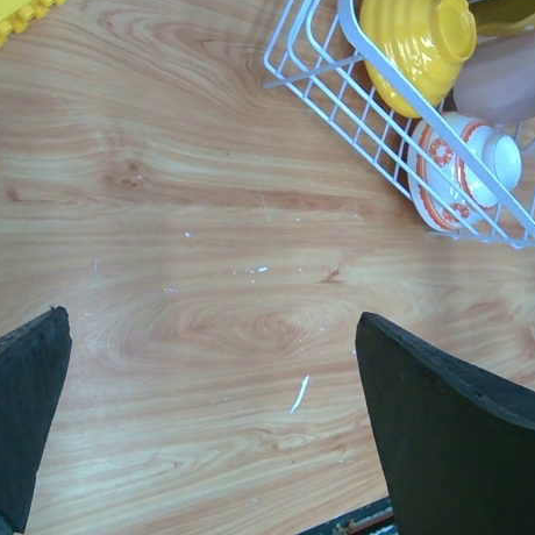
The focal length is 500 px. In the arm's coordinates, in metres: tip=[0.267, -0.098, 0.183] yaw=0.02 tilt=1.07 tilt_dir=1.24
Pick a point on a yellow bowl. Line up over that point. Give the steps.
Yellow bowl: at (415, 18)
Where the gripper would land: (54, 309)
Offset right in the image ≈ 0.255 m
Offset up in the image ≈ 0.233 m
Image right, in the arm's axes = (cos(yaw), sin(yaw)) = (cos(0.02), sin(0.02)) = (1.000, 0.020)
Image up, in the arm's axes = (-sin(yaw), cos(yaw)) = (-0.020, 1.000)
Move = offset right × image right + offset up × image up = 0.255 × (1.000, 0.020) + 0.233 × (-0.020, 1.000) = (0.250, 0.238) m
Target = tip + move = (0.267, -0.098) + (0.250, 0.238) = (0.517, 0.140) m
Length of the move = √(0.250² + 0.238²) = 0.345 m
Lined up to begin with (within 0.02 m)? 0.345 ≥ 0.02, so no
